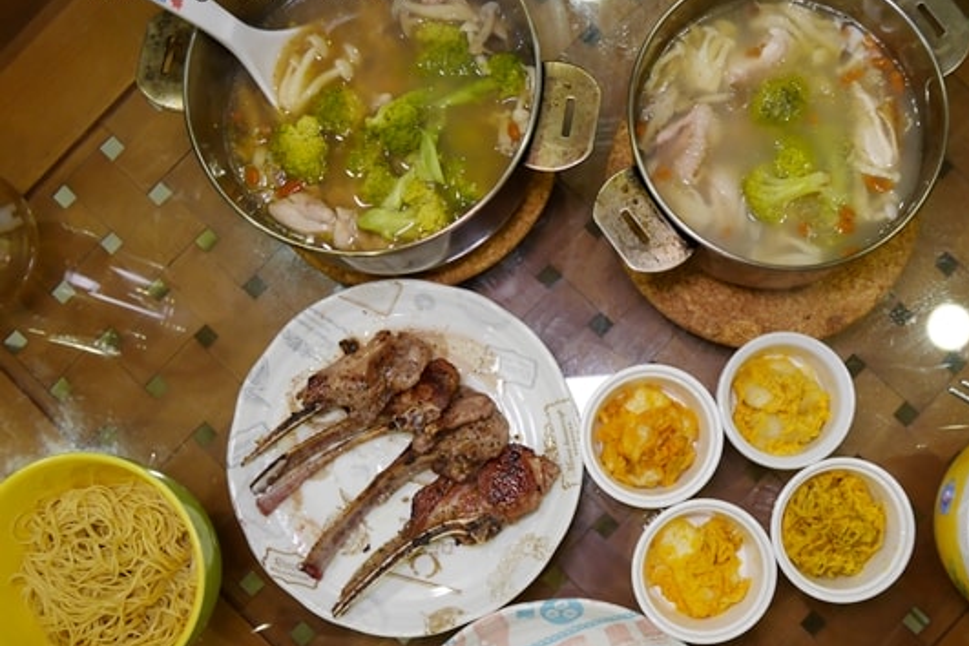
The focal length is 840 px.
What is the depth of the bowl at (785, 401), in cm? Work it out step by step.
Edges: (716, 400), (856, 400)
Actual size ≈ 8.6 cm
Size in pixels = 856 - 716 = 140 px
Depth = focal length * actual size / size in pixels = 840 * 8.6 / 140 = 51.6 cm
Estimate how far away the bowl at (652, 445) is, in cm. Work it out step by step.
Edges: (652, 363), (652, 509)
Actual size ≈ 8.9 cm
Size in pixels = 509 - 363 = 146 px
Depth = focal length * actual size / size in pixels = 840 * 8.9 / 146 = 51.2 cm
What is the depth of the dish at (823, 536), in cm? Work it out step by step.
Edges: (842, 456), (842, 604)
Actual size ≈ 8.9 cm
Size in pixels = 604 - 456 = 148 px
Depth = focal length * actual size / size in pixels = 840 * 8.9 / 148 = 50.5 cm
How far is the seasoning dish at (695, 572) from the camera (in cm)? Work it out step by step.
Edges: (631, 573), (778, 573)
Actual size ≈ 8.8 cm
Size in pixels = 778 - 631 = 147 px
Depth = focal length * actual size / size in pixels = 840 * 8.8 / 147 = 50.3 cm
